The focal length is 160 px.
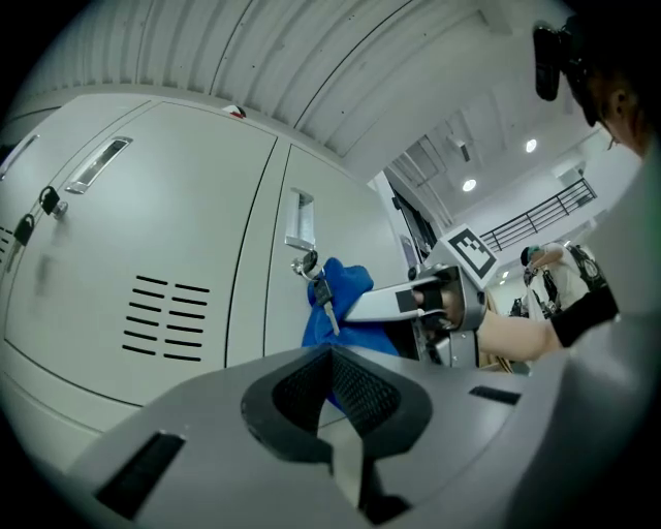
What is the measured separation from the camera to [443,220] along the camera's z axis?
5281 mm

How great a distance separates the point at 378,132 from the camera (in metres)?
0.94

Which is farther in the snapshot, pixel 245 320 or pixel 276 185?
pixel 276 185

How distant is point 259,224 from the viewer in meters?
0.17

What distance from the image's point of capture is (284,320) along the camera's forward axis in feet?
0.47

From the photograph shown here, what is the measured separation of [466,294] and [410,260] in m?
1.62

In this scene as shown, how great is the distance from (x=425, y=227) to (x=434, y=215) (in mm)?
1094

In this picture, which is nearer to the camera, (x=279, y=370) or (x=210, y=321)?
(x=279, y=370)

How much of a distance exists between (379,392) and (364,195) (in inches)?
15.40

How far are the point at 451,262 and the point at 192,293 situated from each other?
24.3 cm

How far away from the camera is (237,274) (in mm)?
132

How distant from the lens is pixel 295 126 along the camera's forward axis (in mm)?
993

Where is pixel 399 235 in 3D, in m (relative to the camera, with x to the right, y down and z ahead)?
(0.775, -0.355, 1.644)

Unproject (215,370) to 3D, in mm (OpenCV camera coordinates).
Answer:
(-88, 80, 91)

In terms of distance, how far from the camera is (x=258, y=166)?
7.72 inches

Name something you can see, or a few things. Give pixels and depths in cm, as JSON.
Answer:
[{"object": "key", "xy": [322, 299], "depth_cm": 13.5}]

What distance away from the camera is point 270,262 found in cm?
15.7

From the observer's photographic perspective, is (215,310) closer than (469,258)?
Yes
